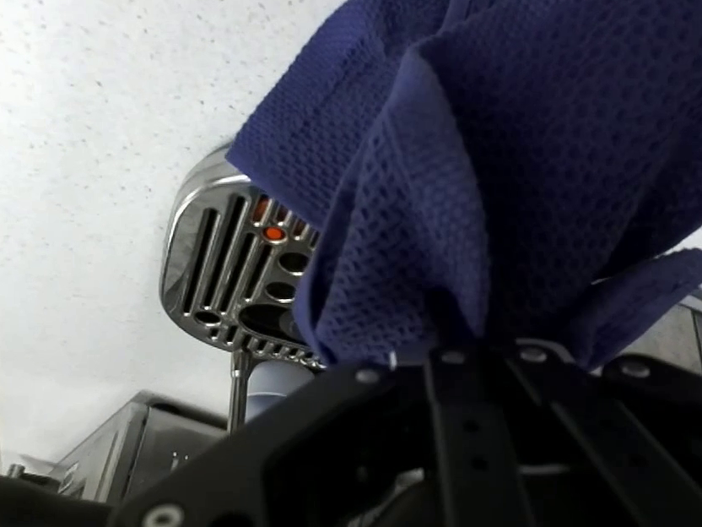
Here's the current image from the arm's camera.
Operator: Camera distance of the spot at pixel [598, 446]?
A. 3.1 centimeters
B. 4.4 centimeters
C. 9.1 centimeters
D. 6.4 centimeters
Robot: C
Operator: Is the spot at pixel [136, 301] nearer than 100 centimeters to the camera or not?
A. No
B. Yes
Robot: B
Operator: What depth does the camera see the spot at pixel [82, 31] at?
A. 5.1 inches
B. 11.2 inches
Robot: B
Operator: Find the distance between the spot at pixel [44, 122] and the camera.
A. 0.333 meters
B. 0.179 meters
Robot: A
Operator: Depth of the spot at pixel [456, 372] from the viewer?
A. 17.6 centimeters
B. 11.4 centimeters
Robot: B
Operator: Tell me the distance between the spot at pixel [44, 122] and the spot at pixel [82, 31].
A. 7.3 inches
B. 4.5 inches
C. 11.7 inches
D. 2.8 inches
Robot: D
